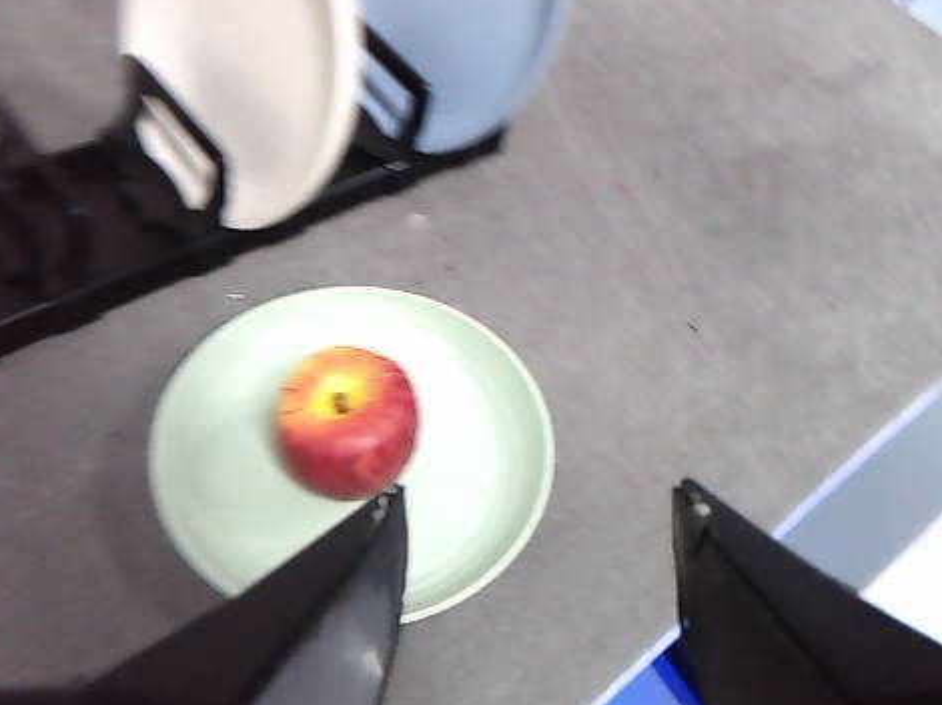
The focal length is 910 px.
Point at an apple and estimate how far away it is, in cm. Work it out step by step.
Location: (347, 403)
Edges: (346, 347), (346, 499)
Size in pixels = 499 - 347 = 152 px
True size ≈ 7.4 cm
Depth = focal length · true size / size in pixels = 910 · 7.4 / 152 = 44.3 cm
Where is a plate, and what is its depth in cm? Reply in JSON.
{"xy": [235, 513], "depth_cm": 44.9}
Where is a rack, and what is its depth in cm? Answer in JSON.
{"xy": [3, 259], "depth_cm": 48.9}
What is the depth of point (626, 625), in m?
0.462
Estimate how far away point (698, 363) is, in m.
0.579
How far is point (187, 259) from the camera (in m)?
0.522
